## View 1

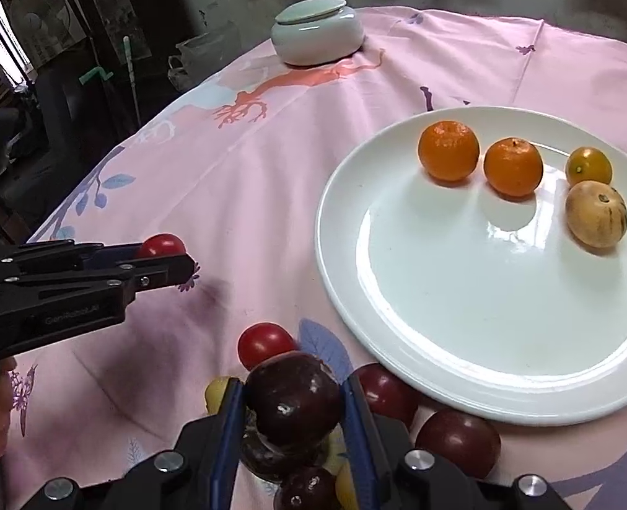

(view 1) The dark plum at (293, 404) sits 0.101 m from the camera.
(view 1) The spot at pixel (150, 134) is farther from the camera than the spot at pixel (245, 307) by 0.225 m.
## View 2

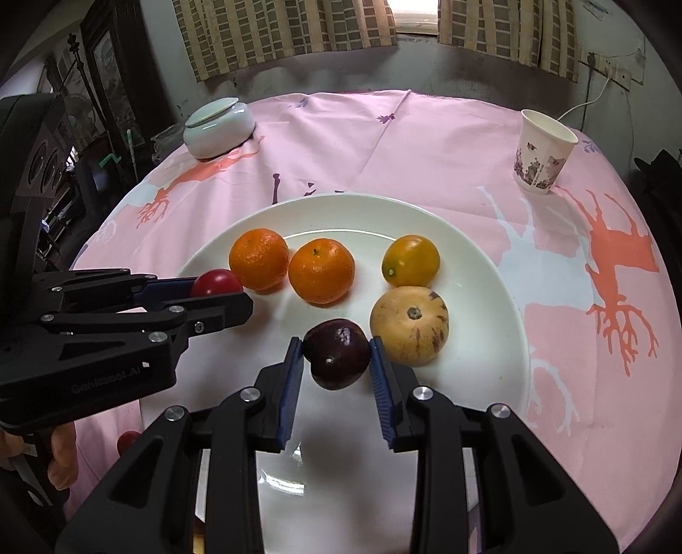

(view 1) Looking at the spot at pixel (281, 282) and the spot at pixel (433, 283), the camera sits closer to the spot at pixel (433, 283).
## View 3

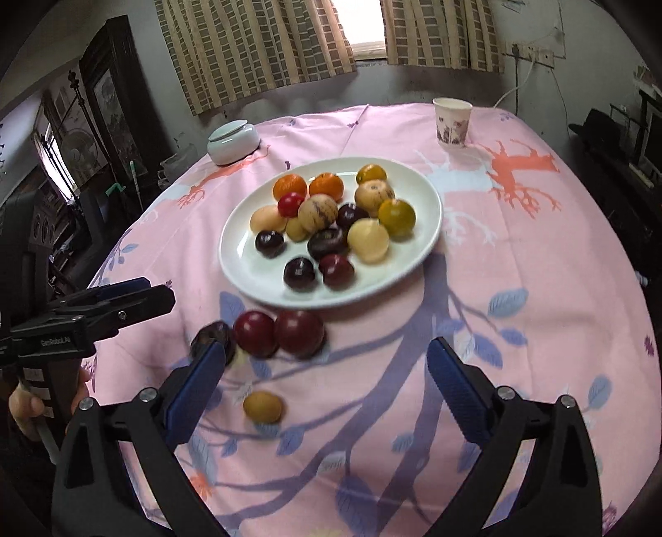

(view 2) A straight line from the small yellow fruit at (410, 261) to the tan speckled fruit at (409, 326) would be 0.042 m long.
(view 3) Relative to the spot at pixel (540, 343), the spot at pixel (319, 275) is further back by 0.101 m.
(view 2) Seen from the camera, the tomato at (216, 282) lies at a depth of 0.135 m.
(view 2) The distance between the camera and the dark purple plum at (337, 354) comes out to 0.105 m.
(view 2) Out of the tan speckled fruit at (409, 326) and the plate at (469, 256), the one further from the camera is the plate.
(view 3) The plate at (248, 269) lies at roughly 0.273 m from the camera.
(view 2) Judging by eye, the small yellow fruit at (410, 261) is 0.155 m from the camera.
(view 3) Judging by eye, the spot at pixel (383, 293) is 0.224 m from the camera.
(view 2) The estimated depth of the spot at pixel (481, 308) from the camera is 0.149 m.
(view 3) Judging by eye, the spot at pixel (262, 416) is 0.160 m from the camera.
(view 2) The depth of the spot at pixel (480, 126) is 0.318 m.
